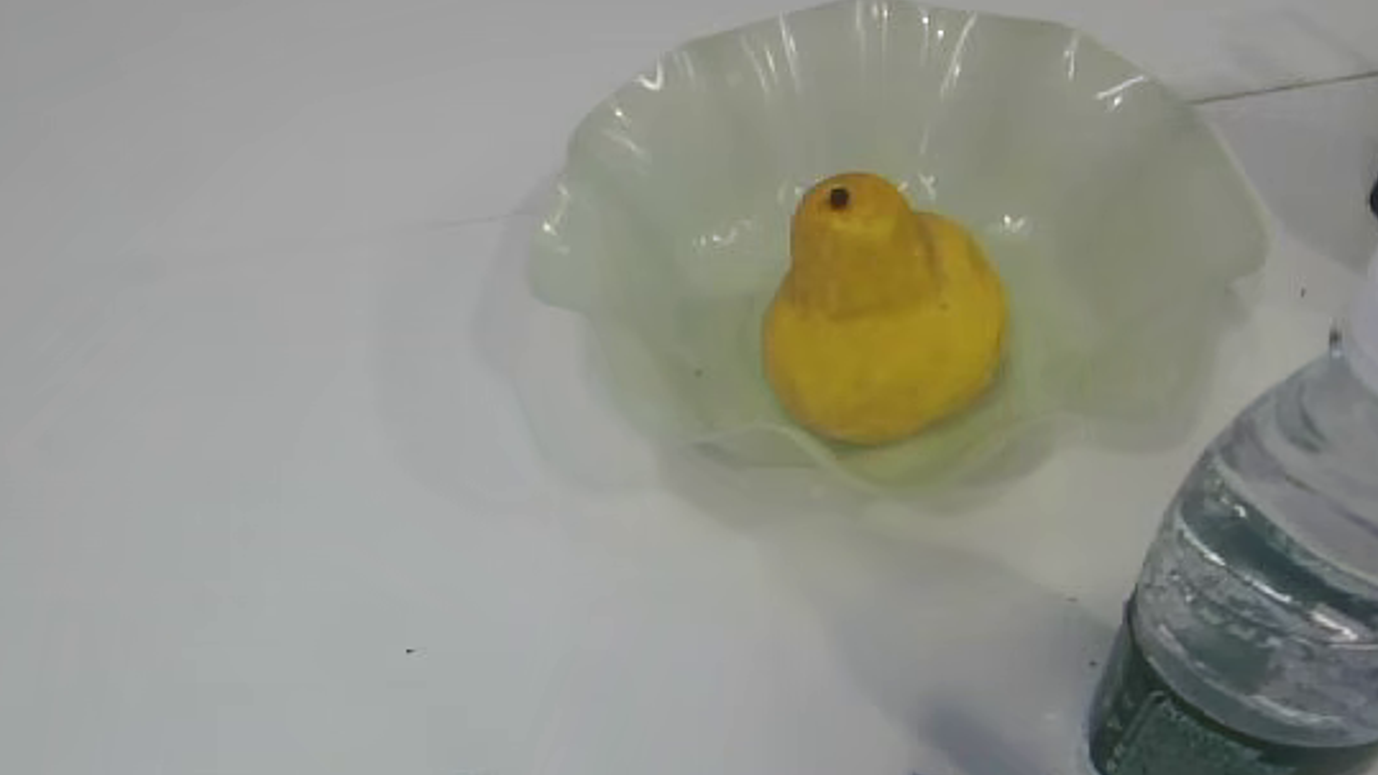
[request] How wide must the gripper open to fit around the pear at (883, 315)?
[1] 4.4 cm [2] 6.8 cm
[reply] [2] 6.8 cm
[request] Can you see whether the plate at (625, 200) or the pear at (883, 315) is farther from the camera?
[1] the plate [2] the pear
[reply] [1] the plate
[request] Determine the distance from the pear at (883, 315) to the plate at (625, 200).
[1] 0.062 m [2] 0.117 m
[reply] [2] 0.117 m
